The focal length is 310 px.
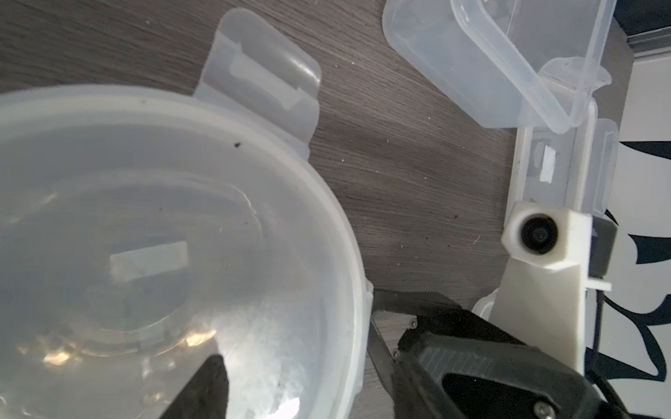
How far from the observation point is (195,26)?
145mm

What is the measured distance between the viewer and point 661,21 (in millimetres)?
514

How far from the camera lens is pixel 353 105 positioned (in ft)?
0.695

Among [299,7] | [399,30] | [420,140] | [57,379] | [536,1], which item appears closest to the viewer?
[57,379]

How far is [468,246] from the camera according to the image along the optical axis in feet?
1.033

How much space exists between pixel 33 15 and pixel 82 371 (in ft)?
0.483

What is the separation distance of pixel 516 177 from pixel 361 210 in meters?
0.205

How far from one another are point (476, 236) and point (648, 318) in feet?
1.347

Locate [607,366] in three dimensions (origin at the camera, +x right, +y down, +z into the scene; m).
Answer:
(0.427, 0.234, 0.555)

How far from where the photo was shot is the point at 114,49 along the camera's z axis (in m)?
0.127

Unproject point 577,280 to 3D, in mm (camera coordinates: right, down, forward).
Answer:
(117, 32, 168)

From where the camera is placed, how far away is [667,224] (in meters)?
0.526

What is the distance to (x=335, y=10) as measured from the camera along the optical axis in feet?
0.633

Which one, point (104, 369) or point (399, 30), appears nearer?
point (104, 369)

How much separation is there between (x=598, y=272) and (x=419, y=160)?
12.6cm

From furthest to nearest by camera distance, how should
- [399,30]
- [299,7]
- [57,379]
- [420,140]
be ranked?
[420,140]
[399,30]
[299,7]
[57,379]

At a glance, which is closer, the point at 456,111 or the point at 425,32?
the point at 425,32

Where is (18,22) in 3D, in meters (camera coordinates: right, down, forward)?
(-0.126, -0.069, 0.107)

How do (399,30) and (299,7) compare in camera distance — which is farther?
(399,30)

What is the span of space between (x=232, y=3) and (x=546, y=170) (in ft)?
1.228

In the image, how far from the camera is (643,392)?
0.524m

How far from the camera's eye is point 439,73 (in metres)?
0.235

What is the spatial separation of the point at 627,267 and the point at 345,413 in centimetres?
61.1
